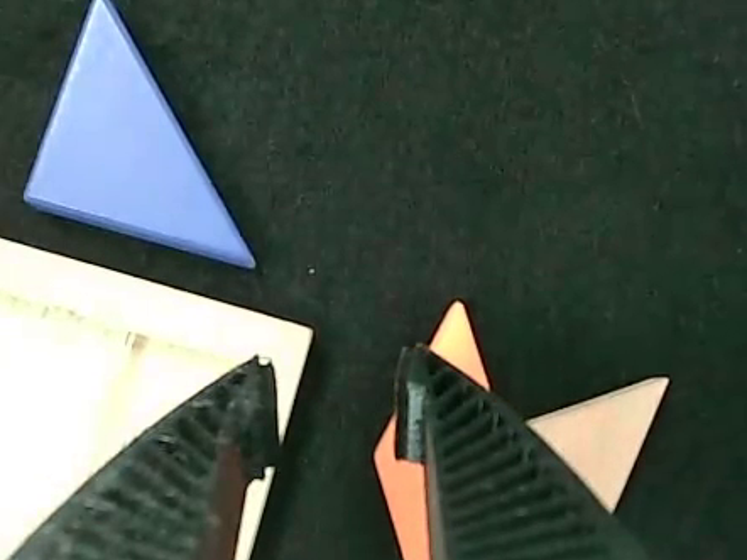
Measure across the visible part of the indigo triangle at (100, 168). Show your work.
Actual span ≈ 3.3 cm
Edges: (34, 205), (179, 125)
Apparent span = √((179 - 34)² + (205 - 125)²) = 166 px
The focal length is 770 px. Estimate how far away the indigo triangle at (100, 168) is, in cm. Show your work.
Distance from the camera = focal length · actual span / apparent span = 770 · 3.3 / 166 = 15.3 cm
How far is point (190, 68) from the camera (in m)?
0.17
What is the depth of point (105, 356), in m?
0.15
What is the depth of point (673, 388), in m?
0.16
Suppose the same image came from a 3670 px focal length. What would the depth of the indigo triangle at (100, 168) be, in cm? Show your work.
Distance from the camera = focal length · actual span / apparent span = 3670 · 3.3 / 166 = 73.0 cm
